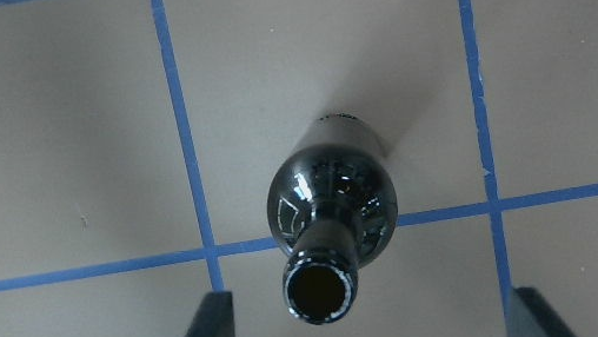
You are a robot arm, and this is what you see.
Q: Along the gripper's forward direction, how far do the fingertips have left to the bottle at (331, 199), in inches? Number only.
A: 4.5
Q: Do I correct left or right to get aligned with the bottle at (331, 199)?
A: left
